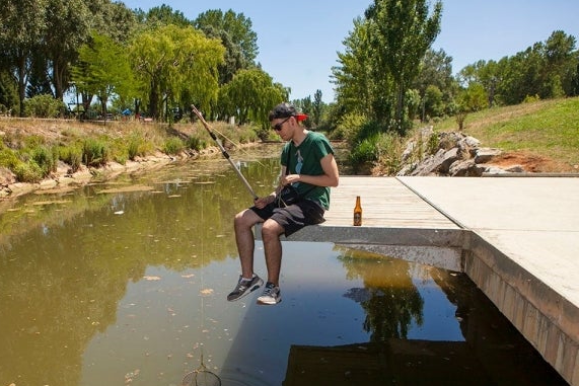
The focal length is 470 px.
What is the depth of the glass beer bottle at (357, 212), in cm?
448.0
